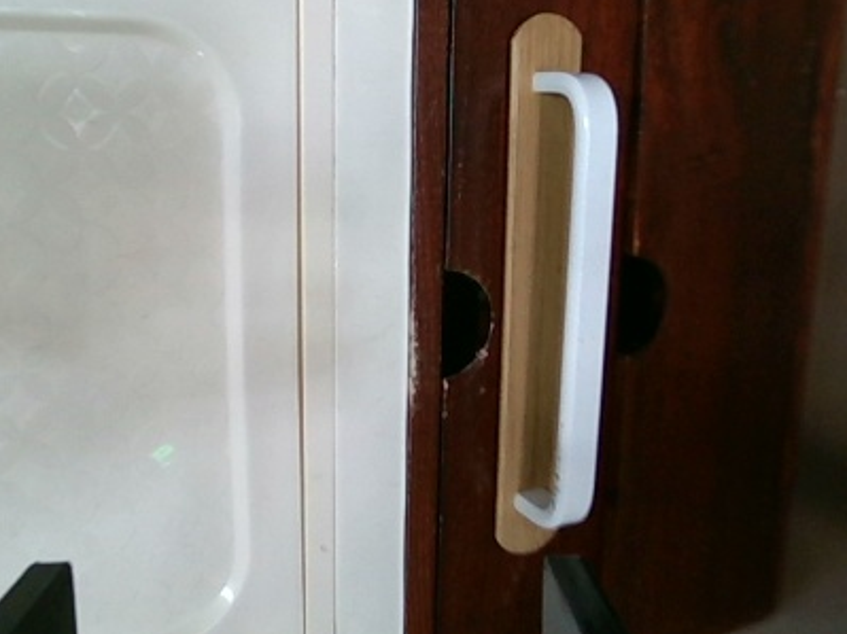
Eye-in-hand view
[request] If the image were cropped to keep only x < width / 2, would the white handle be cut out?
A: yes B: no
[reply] A: yes
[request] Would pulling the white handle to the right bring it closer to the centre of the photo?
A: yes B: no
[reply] B: no
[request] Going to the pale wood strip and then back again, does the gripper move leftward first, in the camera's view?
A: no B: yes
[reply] A: no
